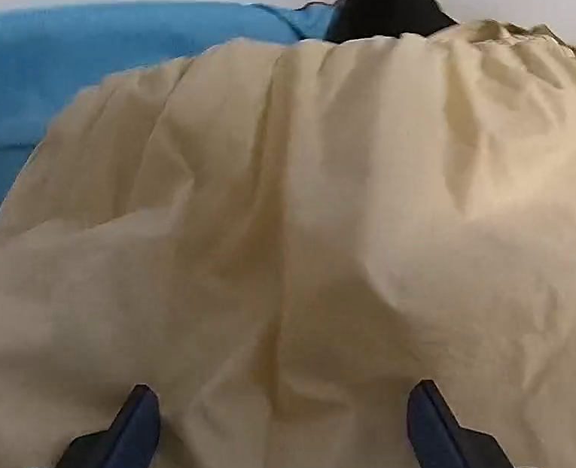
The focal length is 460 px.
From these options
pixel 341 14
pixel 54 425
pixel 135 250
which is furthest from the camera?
pixel 341 14

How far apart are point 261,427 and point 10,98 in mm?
251

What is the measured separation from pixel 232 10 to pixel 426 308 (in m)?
0.256

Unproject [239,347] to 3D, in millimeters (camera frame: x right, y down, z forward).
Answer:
(-12, 28, 111)

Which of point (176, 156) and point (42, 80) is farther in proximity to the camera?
point (42, 80)

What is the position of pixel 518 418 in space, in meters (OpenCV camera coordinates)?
(0.060, 0.047, 0.102)

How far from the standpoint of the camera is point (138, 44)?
0.870ft

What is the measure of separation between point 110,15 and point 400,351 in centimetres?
26.3

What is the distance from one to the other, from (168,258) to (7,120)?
0.171m

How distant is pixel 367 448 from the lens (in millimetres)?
100

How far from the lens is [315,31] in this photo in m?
0.306

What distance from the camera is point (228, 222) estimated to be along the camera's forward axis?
125mm

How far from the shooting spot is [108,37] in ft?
0.842

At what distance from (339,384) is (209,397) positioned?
0.032 meters

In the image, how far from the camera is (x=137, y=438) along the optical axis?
8.8cm

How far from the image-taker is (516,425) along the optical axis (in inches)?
4.00

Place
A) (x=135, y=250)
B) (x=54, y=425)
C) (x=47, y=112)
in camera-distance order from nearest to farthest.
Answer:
1. (x=54, y=425)
2. (x=135, y=250)
3. (x=47, y=112)

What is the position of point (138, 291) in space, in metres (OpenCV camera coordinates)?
(-0.038, 0.014, 0.114)

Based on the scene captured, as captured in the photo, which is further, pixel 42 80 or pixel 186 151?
pixel 42 80

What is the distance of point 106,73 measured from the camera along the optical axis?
0.261 metres

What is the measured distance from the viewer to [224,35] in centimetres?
28.5

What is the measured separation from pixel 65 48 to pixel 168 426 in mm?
244

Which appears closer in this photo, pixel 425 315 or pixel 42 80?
pixel 425 315
